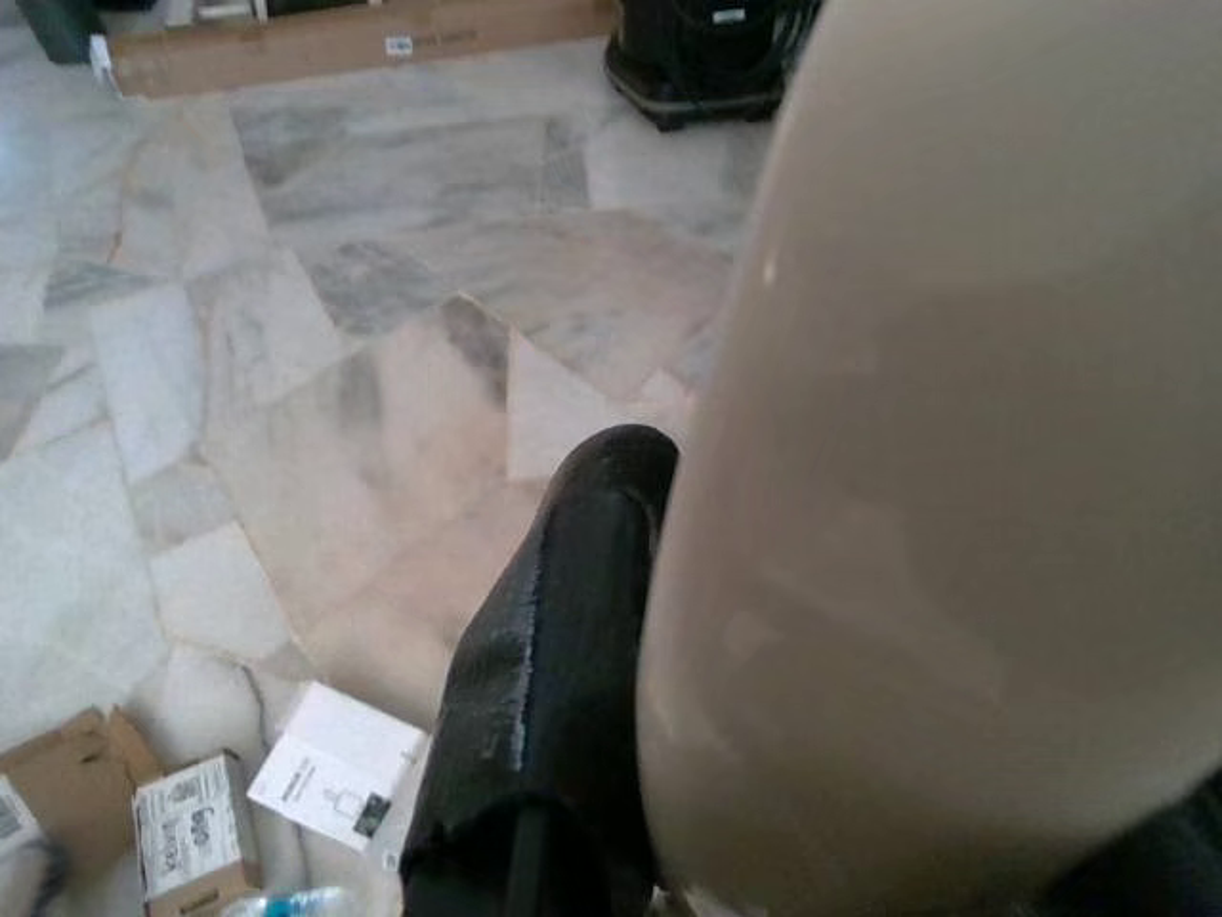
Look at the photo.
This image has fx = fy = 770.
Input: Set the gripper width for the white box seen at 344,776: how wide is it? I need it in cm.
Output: Roughly 11.9 centimetres
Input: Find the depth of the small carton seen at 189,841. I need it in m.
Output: Roughly 0.642 metres
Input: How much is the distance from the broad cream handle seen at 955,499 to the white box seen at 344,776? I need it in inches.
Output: Roughly 28.8 inches
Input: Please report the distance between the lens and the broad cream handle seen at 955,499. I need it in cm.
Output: Roughly 5.3 centimetres
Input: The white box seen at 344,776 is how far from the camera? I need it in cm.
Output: Roughly 67.4 centimetres
